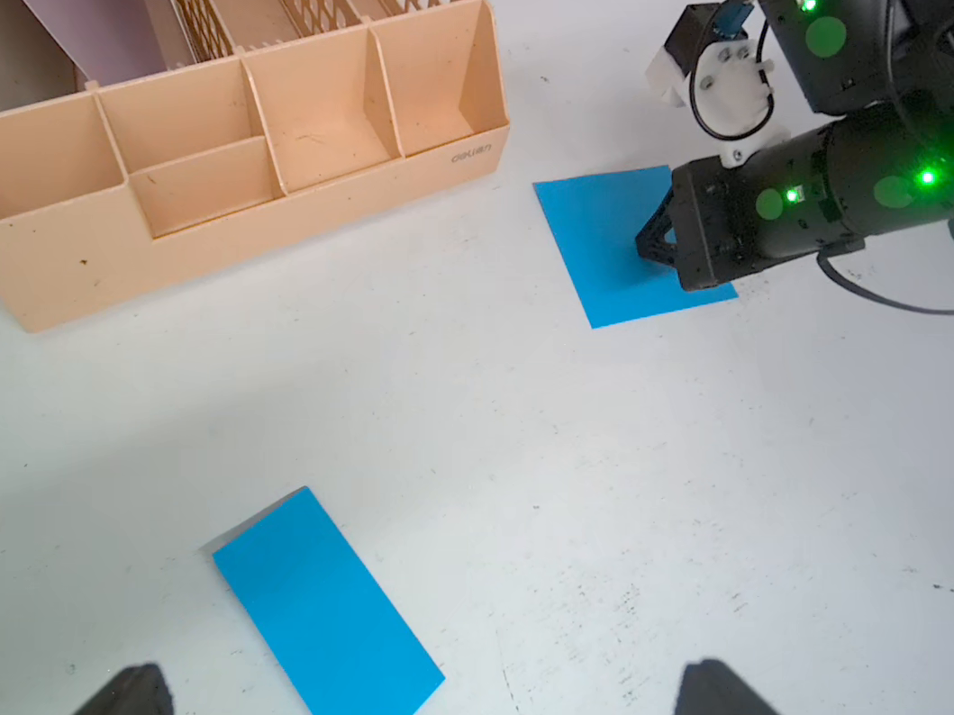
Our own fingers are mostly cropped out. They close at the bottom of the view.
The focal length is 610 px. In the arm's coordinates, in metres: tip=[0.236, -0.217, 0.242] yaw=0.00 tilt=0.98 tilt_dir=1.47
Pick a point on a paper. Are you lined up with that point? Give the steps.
Paper: at (362, 673)
Where the gripper would land if lowered vertically: (361, 698)
Offset right in the image ≈ 0.000 m
Offset up in the image ≈ 0.011 m
Image right, in the arm's axes = (cos(yaw), sin(yaw)) = (cos(0.00), sin(0.00)) = (1.000, 0.000)
Image up, in the arm's axes = (-sin(yaw), cos(yaw)) = (0.000, 1.000)
Move = offset right × image right + offset up × image up = 0.000 × (1.000, 0.000) + 0.011 × (0.000, 1.000) = (0.000, 0.011) m
Goal = tip + move = (0.236, -0.217) + (0.000, 0.011) = (0.236, -0.206) m
Length of the move = √(0.000² + 0.011²) = 0.011 m
Lined up (within 0.02 m)? 0.011 < 0.02, so yes
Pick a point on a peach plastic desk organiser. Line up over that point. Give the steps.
Peach plastic desk organiser: at (110, 192)
Where the gripper would land if lowered vertically: (361, 698)
Offset right in the image ≈ -0.136 m
Offset up in the image ≈ 0.205 m
Image right, in the arm's axes = (cos(yaw), sin(yaw)) = (cos(0.00), sin(0.00)) = (1.000, 0.000)
Image up, in the arm's axes = (-sin(yaw), cos(yaw)) = (0.000, 1.000)
Move = offset right × image right + offset up × image up = -0.136 × (1.000, 0.000) + 0.205 × (0.000, 1.000) = (-0.136, 0.205) m
Goal = tip + move = (0.236, -0.217) + (-0.136, 0.205) = (0.100, -0.012) m
Length of the move = √((-0.136)² + 0.205²) = 0.246 m
Lined up before the move (within 0.02 m)? 0.246 ≥ 0.02, so no
